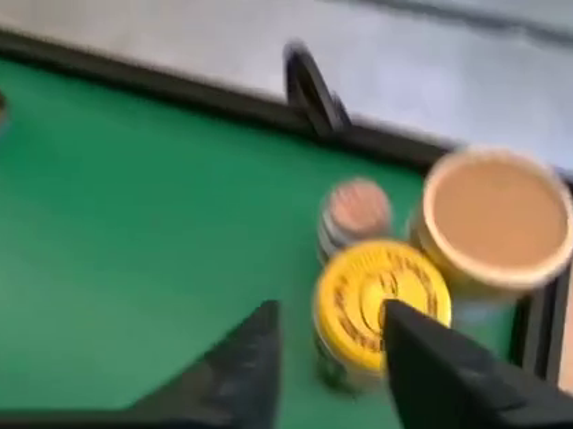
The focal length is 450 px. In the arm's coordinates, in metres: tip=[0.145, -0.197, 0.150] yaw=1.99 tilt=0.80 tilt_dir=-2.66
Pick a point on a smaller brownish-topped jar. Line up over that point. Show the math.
Smaller brownish-topped jar: pixel (355, 210)
Spot straight below the gripper: (325, 398)
Gap right in the image ≈ 0.017 m
Gap up in the image ≈ 0.088 m
Image right, in the arm's axes = (cos(yaw), sin(yaw)) = (cos(1.99), sin(1.99)) = (-0.407, 0.913)
Image up, in the arm's axes = (-sin(yaw), cos(yaw)) = (-0.913, -0.407)
Move = gap right × image right + gap up × image up = 0.017 × (-0.407, 0.913) + 0.088 × (-0.913, -0.407) = (-0.087, -0.020) m
Target = tip + move = (0.145, -0.197) + (-0.087, -0.020) = (0.058, -0.217) m
Length of the move = √((-0.087)² + (-0.020)²) = 0.089 m
Lined up before moving (within 0.02 m)? 0.089 ≥ 0.02, so no
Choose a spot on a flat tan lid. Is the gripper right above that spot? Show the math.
Flat tan lid: pixel (498, 219)
Spot straight below the gripper: (325, 398)
Gap right in the image ≈ 0.070 m
Gap up in the image ≈ 0.055 m
Image right, in the arm's axes = (cos(yaw), sin(yaw)) = (cos(1.99), sin(1.99)) = (-0.407, 0.913)
Image up, in the arm's axes = (-sin(yaw), cos(yaw)) = (-0.913, -0.407)
Move = gap right × image right + gap up × image up = 0.070 × (-0.407, 0.913) + 0.055 × (-0.913, -0.407) = (-0.079, 0.042) m
Target = tip + move = (0.145, -0.197) + (-0.079, 0.042) = (0.066, -0.155) m
Length of the move = √((-0.079)² + 0.042²) = 0.089 m
Lined up (within 0.02 m)? 0.089 ≥ 0.02, so no
